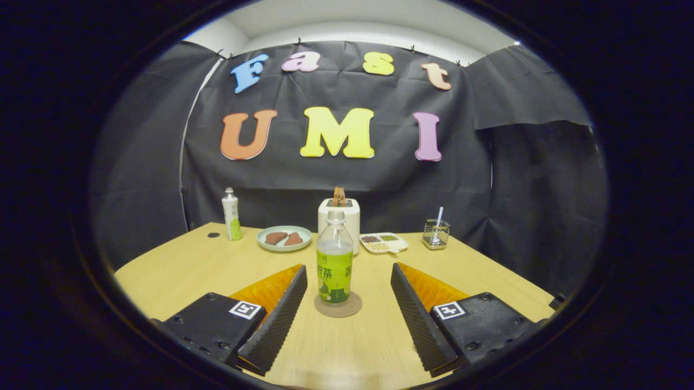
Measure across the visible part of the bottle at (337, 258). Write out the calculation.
Actual size ≈ 5.3 cm
Edge pixels: (317, 258), (352, 258)
Apparent size = 352 − 317 = 35 px
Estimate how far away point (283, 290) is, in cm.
9.8
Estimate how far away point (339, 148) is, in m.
0.755
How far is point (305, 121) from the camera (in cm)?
72.5
